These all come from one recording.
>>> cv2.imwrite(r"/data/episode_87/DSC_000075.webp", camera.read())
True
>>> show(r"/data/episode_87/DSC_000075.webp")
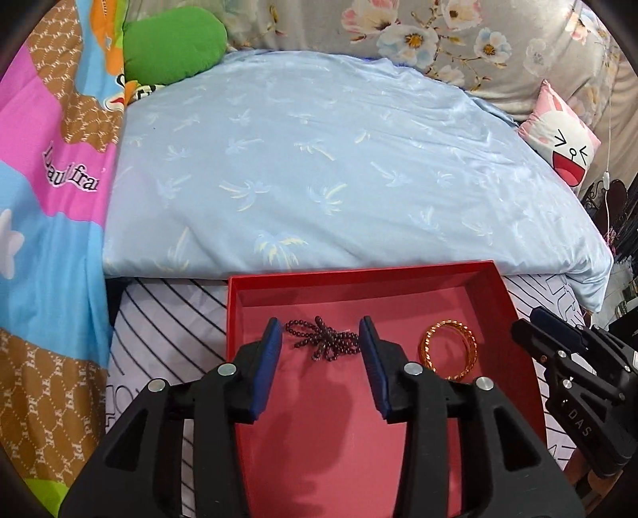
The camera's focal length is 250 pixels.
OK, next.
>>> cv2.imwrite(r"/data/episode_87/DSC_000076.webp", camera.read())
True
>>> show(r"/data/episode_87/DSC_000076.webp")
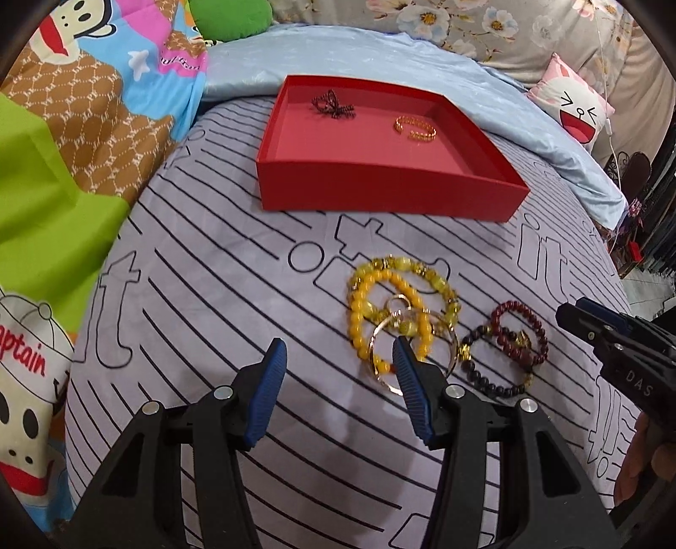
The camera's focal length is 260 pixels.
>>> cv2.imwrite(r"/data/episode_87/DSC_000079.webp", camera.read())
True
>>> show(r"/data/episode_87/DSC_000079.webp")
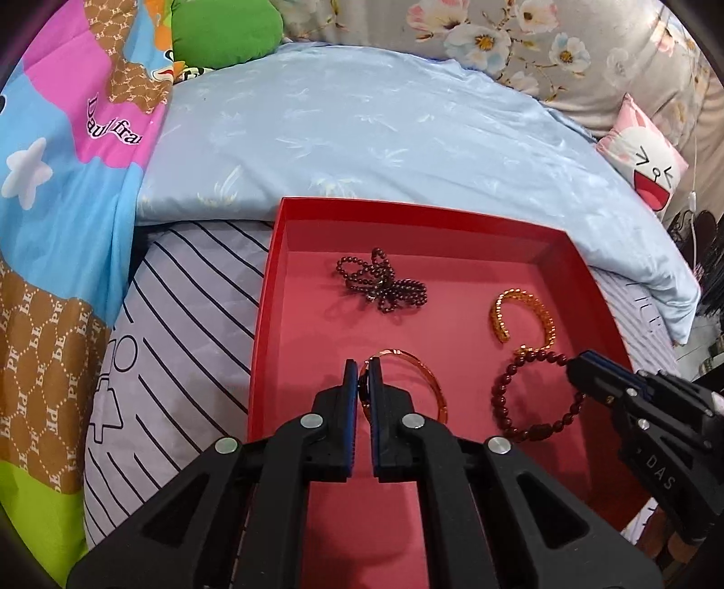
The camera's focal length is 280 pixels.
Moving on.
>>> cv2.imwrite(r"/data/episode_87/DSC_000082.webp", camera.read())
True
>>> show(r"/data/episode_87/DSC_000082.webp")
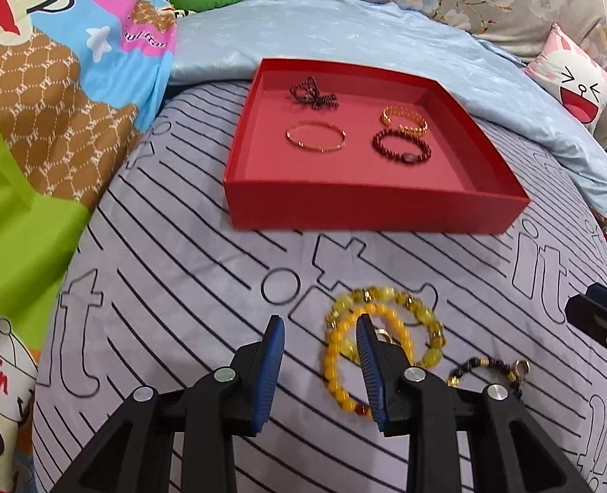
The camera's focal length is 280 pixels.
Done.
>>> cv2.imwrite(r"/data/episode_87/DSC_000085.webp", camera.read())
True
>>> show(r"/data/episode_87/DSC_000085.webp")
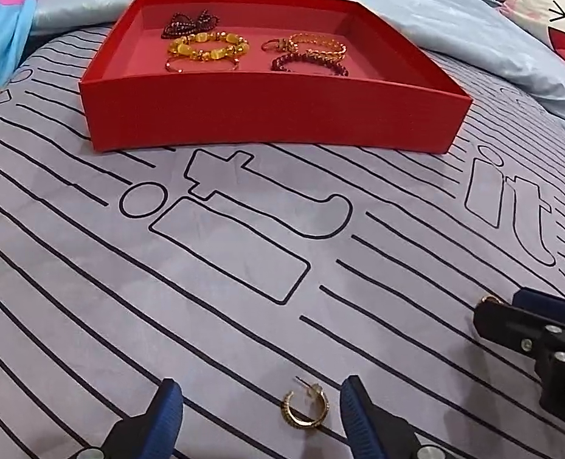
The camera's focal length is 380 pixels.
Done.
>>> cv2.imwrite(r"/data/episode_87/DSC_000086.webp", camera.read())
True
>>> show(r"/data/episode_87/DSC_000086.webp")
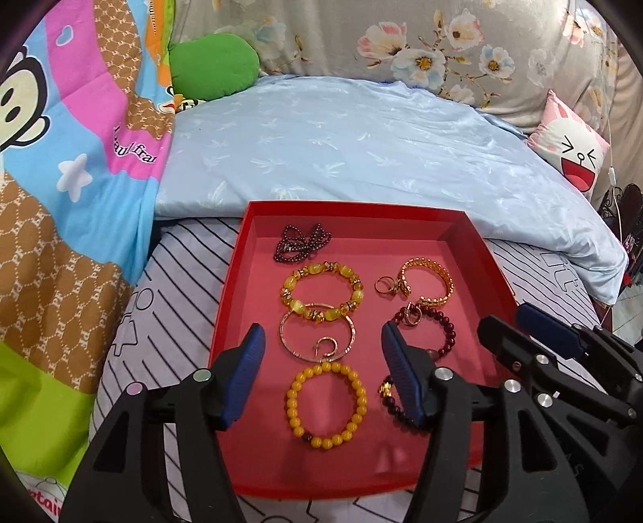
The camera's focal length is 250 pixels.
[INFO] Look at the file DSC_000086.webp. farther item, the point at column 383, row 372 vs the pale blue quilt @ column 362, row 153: The pale blue quilt @ column 362, row 153
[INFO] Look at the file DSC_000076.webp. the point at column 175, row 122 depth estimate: 10 inches
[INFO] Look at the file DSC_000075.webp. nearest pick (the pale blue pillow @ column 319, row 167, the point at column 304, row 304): The point at column 304, row 304
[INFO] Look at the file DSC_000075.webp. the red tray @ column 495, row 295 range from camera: 8 inches
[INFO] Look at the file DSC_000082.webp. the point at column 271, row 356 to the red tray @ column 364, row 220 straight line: 5 inches
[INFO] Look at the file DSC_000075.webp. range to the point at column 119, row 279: 7 inches
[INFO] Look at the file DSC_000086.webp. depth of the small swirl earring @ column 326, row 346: 8 inches
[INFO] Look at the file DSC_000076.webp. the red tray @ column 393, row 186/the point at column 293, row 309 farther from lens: The red tray @ column 393, row 186
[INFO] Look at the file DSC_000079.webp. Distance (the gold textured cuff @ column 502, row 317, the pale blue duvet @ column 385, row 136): 8 inches
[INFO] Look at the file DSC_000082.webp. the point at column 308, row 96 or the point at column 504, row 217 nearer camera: The point at column 504, row 217
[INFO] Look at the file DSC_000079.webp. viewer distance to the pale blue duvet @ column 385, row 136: 10 inches
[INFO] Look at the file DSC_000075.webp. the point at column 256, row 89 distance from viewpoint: 15 inches
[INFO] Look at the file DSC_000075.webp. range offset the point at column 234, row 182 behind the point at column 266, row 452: 4 inches
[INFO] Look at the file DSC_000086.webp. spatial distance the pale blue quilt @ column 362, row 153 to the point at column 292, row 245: 8 inches
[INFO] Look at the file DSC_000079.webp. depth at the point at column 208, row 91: 12 inches
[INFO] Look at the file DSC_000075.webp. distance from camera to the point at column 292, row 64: 21 inches
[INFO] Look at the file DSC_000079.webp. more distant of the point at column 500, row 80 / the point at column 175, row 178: The point at column 500, row 80
